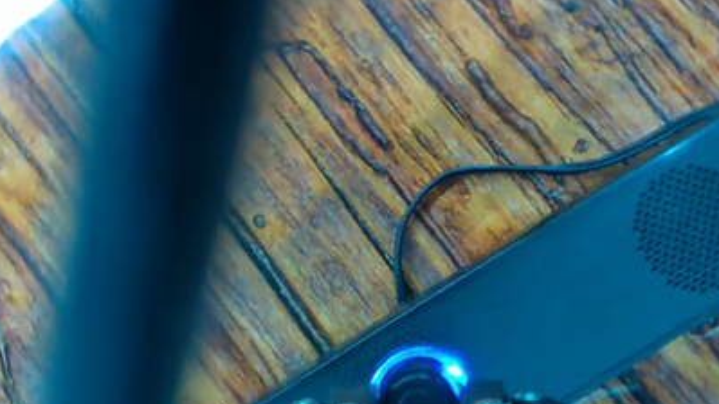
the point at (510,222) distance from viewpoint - 14 inches.
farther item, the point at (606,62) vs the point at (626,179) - The point at (606,62).
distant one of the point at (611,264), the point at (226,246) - The point at (226,246).
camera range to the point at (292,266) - 14 inches.
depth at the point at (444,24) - 14 inches.
